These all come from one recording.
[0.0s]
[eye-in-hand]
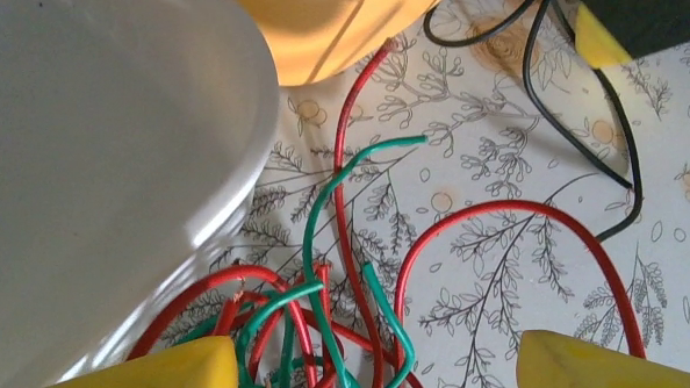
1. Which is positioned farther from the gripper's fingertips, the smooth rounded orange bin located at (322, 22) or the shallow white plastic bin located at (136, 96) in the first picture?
shallow white plastic bin
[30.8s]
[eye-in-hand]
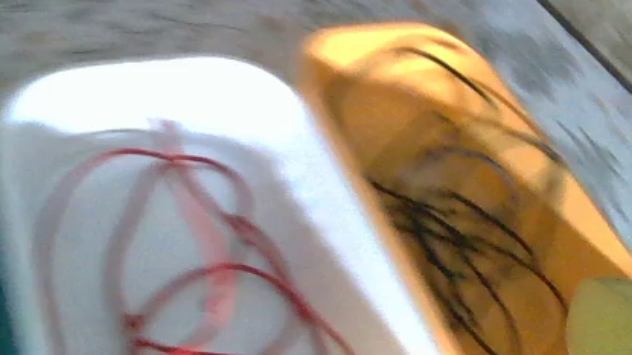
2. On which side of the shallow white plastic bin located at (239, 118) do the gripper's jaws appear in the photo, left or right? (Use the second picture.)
right
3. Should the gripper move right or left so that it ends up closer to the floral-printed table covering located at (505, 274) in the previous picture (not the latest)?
right
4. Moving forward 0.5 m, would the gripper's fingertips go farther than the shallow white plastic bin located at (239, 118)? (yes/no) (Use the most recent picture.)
Yes
